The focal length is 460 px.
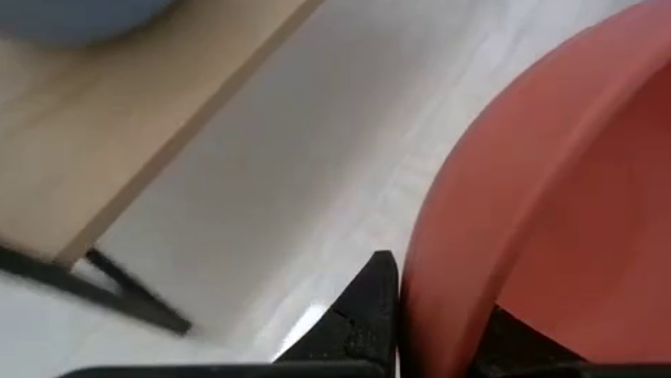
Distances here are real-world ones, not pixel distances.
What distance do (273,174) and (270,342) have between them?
12.7cm

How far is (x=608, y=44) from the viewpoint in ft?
0.239

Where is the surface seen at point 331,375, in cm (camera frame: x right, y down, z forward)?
(0.0, 1.4, 3.5)

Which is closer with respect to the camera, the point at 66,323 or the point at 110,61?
the point at 110,61

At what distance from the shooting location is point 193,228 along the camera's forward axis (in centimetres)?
34.7

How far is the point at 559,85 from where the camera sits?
7.7 cm

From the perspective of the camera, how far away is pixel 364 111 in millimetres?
383

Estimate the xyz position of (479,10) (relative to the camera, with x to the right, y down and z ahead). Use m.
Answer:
(0.136, -0.168, 0.422)

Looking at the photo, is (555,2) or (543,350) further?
(555,2)

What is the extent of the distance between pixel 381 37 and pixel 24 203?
31.7 centimetres

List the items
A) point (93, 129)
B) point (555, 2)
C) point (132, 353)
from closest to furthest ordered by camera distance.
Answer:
point (93, 129) → point (132, 353) → point (555, 2)

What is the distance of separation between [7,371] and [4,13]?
0.815ft

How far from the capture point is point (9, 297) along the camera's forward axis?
0.331 metres

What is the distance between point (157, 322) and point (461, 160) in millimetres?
247

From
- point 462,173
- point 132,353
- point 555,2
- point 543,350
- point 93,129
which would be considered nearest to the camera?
point 543,350

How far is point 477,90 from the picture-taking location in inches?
15.13

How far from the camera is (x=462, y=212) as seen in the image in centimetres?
8.1

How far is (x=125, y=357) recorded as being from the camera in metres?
0.310

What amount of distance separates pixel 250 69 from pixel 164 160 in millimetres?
60

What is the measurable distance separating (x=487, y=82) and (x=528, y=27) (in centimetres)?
7.6

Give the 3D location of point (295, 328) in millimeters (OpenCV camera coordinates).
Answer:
(-27, 95, 311)

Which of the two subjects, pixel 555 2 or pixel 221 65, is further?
pixel 555 2

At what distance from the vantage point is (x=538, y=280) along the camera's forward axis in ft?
0.415
